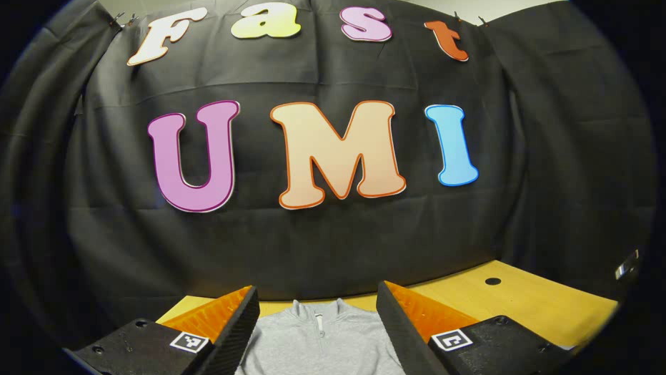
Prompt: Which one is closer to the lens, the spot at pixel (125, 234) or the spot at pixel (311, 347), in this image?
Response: Comparing how far the spot at pixel (125, 234) and the spot at pixel (311, 347) are from the camera, the nearer is the spot at pixel (311, 347).

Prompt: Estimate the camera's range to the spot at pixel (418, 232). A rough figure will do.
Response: The spot at pixel (418, 232) is at a depth of 625 millimetres.

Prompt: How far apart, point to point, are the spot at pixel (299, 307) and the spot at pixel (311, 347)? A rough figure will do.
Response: From the spot at pixel (299, 307) to the spot at pixel (311, 347) it is 153 millimetres.

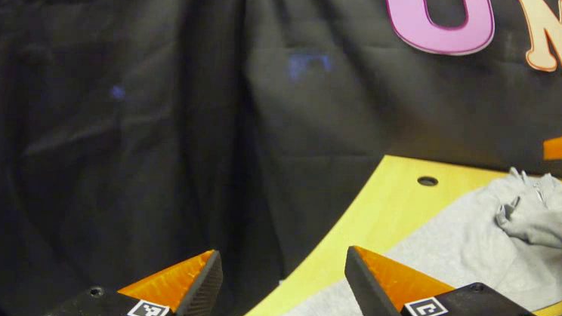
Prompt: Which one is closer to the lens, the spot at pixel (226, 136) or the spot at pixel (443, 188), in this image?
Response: Comparing how far the spot at pixel (226, 136) and the spot at pixel (443, 188) are from the camera, the nearer is the spot at pixel (443, 188).

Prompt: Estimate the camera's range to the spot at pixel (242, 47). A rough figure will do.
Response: The spot at pixel (242, 47) is at a depth of 625 millimetres.

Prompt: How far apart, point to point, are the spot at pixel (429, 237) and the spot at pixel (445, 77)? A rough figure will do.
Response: From the spot at pixel (429, 237) to the spot at pixel (445, 77) it is 444 millimetres.

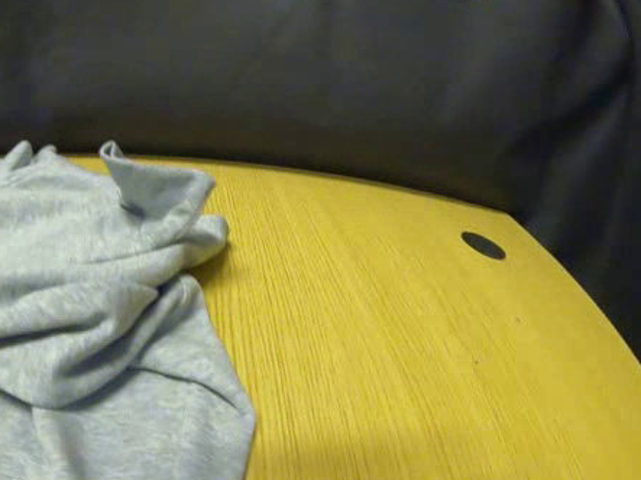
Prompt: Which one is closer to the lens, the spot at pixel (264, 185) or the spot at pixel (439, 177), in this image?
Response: Comparing how far the spot at pixel (264, 185) and the spot at pixel (439, 177) are from the camera, the nearer is the spot at pixel (264, 185).

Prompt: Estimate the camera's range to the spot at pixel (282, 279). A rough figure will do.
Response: The spot at pixel (282, 279) is at a depth of 343 millimetres.

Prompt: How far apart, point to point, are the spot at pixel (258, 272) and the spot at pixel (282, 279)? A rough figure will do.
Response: From the spot at pixel (258, 272) to the spot at pixel (282, 279) it is 19 millimetres.

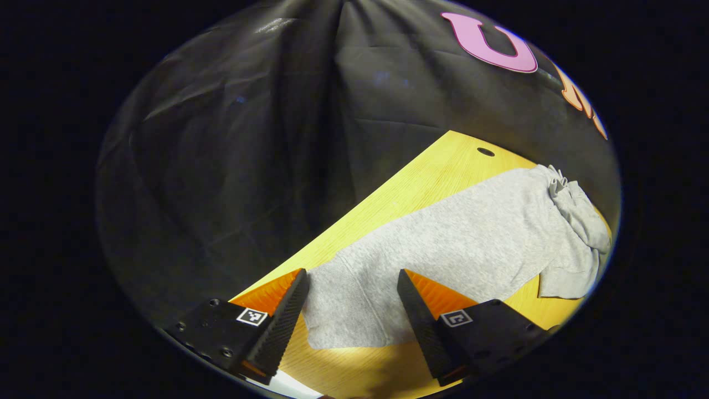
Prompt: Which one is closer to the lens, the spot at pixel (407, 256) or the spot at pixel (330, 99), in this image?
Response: Comparing how far the spot at pixel (407, 256) and the spot at pixel (330, 99) are from the camera, the nearer is the spot at pixel (407, 256).

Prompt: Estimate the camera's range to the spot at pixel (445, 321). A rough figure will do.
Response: The spot at pixel (445, 321) is at a depth of 59 millimetres.

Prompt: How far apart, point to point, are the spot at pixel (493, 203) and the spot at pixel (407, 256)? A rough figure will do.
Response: From the spot at pixel (493, 203) to the spot at pixel (407, 256) it is 177 millimetres.

